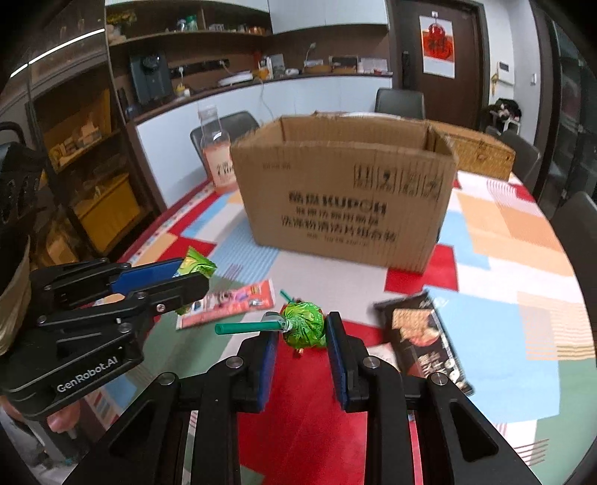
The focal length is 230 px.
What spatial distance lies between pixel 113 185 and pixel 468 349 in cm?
126.1

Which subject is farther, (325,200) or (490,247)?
(490,247)

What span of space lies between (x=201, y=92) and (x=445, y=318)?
1770 mm

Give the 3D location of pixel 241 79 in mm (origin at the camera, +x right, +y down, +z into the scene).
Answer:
(-396, -1169, 1144)

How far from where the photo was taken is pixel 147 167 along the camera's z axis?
810 mm

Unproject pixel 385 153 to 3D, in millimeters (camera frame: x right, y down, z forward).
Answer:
(70, -86, 168)

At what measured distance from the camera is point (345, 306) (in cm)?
24.1

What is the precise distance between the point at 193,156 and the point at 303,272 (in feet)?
3.47

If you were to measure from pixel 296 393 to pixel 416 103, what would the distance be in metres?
1.85

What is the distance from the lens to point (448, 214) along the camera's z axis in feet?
1.10

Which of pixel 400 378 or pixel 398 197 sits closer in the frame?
pixel 400 378

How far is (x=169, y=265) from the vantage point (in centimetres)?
13.8

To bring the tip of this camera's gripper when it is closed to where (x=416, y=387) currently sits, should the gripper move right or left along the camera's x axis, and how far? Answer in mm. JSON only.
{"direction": "right", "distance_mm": 41}

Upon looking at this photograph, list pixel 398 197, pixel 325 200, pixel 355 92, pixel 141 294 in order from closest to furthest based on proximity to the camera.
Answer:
pixel 141 294
pixel 398 197
pixel 325 200
pixel 355 92

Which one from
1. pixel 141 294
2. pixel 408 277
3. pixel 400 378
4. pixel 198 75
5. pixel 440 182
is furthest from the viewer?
pixel 198 75

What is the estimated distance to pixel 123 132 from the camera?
697 mm

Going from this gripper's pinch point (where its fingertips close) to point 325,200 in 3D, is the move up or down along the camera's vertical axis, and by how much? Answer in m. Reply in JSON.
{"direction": "up", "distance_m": 0.094}

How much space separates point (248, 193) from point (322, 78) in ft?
6.47

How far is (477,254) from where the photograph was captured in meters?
0.26

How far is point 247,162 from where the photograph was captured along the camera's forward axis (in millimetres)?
225

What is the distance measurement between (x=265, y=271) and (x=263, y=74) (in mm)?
1878

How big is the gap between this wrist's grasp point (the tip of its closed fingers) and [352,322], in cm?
11.4

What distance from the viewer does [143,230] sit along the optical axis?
101.8cm

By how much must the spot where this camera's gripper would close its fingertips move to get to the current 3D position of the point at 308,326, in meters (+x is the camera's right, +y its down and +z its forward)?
(0.002, -0.002, -0.018)

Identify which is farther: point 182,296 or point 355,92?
point 355,92

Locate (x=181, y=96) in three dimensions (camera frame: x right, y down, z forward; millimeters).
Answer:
(-770, -1033, 1060)

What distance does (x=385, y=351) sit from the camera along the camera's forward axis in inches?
6.97
